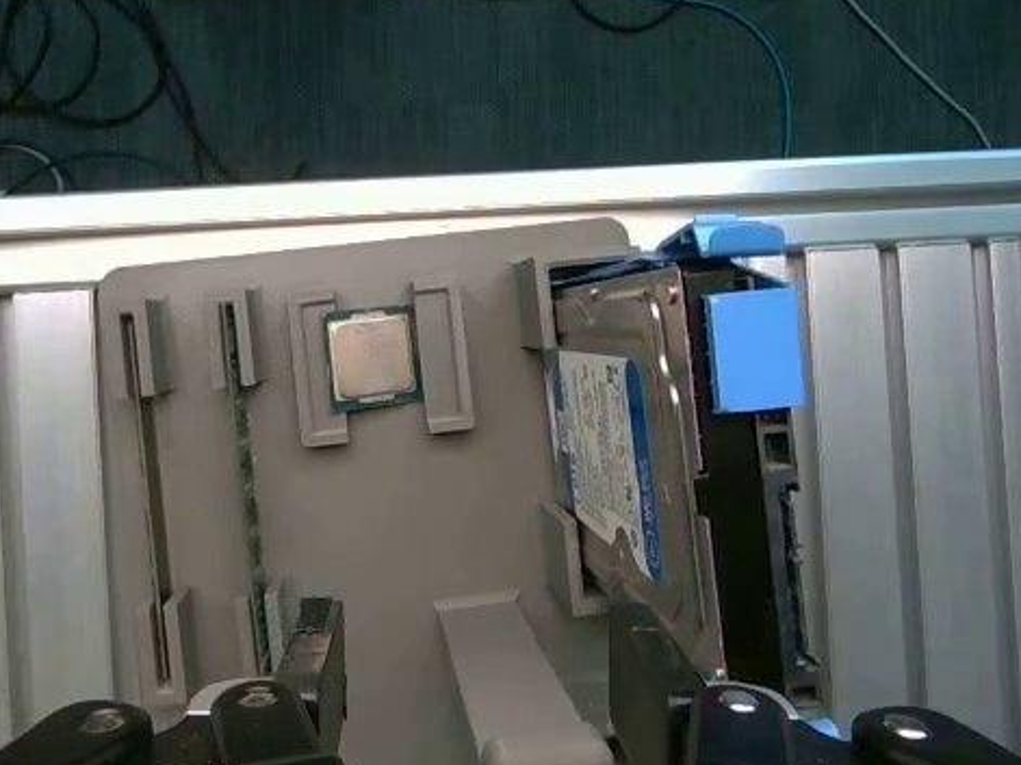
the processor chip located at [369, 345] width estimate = 3.3 cm
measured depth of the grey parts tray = 33.2 cm
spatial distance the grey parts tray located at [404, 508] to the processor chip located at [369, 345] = 6.5 cm
